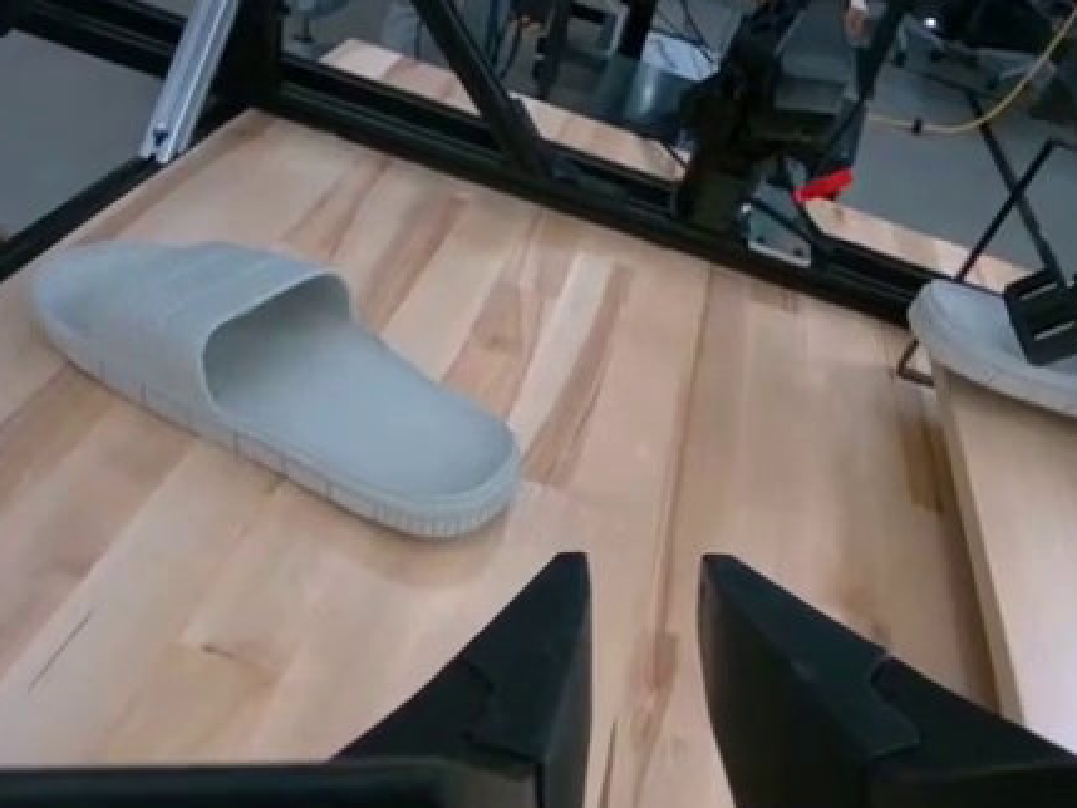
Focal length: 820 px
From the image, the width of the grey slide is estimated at 9.9 centimetres.
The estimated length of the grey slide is 25.4 centimetres.
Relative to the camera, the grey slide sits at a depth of 35.1 centimetres.
